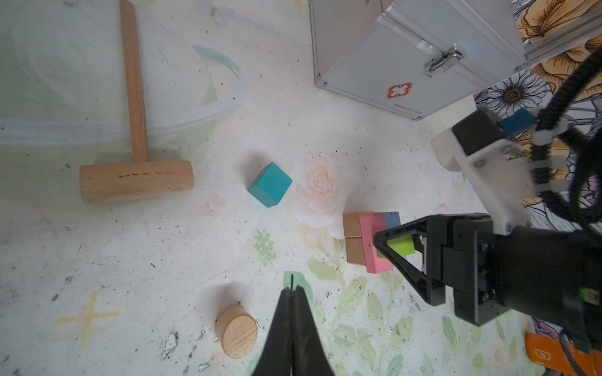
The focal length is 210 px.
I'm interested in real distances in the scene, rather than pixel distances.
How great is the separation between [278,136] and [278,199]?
86 millimetres

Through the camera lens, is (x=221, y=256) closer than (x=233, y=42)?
Yes

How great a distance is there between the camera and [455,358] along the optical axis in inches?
13.12

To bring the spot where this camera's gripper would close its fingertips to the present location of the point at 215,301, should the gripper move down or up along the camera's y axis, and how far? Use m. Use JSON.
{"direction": "down", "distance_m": 0.052}

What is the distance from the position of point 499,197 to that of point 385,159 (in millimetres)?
198

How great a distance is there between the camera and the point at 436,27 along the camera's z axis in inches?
8.96

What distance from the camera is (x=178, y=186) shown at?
0.178 metres

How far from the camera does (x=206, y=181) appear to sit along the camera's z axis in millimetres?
212

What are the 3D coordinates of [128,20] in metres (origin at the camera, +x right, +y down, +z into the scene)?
(-0.154, -0.141, 0.198)

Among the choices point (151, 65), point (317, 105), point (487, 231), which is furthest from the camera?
point (317, 105)

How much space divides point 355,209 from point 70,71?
12.77 inches

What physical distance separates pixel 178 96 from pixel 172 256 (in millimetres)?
147

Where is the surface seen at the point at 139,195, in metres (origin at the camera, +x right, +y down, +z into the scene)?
(-0.121, 0.011, 0.166)

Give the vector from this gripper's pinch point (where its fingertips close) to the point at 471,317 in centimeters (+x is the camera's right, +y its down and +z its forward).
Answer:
(12.0, 3.5, 4.8)

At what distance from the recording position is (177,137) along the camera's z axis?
0.207 meters

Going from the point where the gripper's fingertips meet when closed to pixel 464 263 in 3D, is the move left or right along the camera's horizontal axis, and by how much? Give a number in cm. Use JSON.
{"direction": "right", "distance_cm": 12.1}

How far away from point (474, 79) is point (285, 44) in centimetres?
28.4

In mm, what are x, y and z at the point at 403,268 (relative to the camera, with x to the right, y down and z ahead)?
(104, 78, 200)

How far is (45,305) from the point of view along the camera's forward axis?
14.5 centimetres

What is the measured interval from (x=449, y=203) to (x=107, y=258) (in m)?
0.523

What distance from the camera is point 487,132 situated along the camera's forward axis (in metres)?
0.164

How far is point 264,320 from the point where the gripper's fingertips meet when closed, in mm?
143

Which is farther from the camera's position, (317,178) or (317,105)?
(317,105)

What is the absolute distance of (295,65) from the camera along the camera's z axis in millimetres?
301

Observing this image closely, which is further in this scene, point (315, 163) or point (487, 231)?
point (315, 163)

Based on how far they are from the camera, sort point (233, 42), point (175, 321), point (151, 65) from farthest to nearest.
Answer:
point (233, 42)
point (151, 65)
point (175, 321)

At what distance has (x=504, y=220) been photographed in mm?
154
